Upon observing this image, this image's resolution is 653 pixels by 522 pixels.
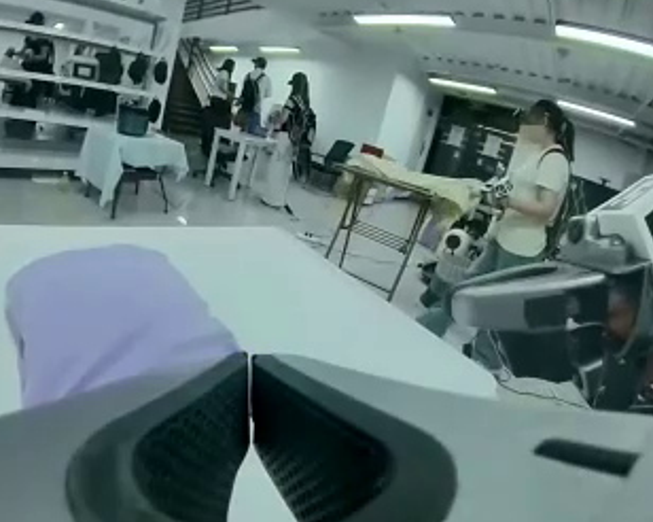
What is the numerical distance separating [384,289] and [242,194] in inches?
85.31

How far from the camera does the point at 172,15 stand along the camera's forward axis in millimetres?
2658

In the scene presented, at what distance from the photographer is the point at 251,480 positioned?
0.835 feet

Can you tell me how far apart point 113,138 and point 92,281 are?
2169 mm

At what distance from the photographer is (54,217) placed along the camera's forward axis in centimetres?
178.6

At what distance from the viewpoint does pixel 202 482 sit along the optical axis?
7.6 centimetres

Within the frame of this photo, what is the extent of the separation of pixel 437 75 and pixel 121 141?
17.730 feet

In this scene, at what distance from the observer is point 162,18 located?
237.9cm

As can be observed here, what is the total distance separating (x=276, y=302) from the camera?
513 mm

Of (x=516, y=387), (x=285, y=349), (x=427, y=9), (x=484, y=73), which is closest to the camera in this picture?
(x=285, y=349)

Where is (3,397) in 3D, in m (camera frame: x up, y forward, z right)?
(-0.141, 0.190, -0.271)

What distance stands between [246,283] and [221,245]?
14.3cm

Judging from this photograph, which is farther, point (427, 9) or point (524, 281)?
point (427, 9)

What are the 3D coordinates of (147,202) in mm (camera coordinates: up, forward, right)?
(509, 2612, -1644)

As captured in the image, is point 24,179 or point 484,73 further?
point 484,73

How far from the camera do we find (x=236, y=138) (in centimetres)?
330.9

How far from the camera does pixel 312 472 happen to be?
8.2 cm

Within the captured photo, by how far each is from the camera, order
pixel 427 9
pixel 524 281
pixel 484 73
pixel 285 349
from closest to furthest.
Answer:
pixel 524 281 < pixel 285 349 < pixel 427 9 < pixel 484 73

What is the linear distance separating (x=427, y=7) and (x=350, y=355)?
14.306 feet

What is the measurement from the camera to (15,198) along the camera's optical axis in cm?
173.8

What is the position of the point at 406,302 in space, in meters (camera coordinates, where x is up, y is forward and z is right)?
(-0.334, 2.658, 0.637)

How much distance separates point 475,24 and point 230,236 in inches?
163.28

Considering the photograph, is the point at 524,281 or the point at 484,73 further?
the point at 484,73
